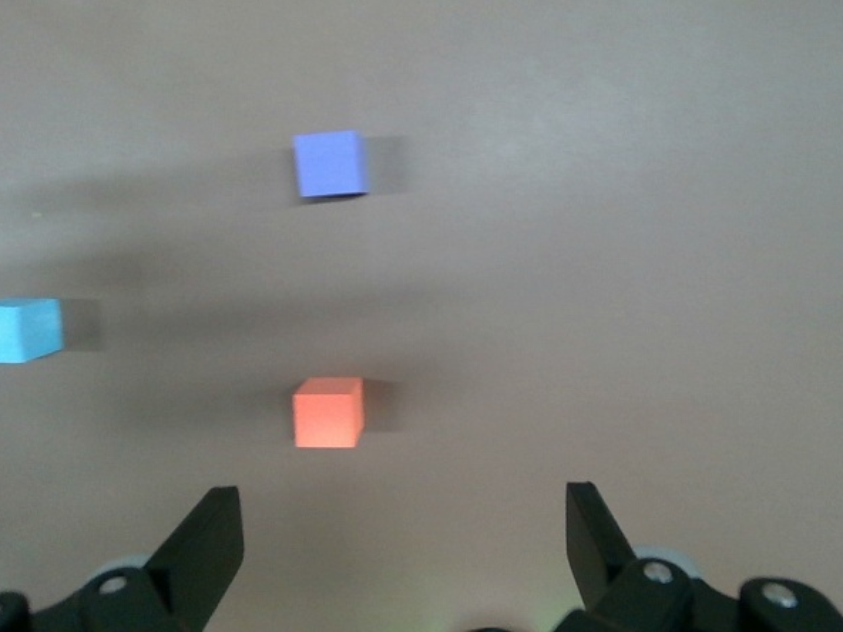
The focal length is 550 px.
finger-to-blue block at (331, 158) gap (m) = 0.430
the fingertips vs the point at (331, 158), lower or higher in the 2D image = lower
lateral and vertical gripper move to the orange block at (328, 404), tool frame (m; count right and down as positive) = (-0.104, 0.107)
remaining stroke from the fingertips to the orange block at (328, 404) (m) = 0.411
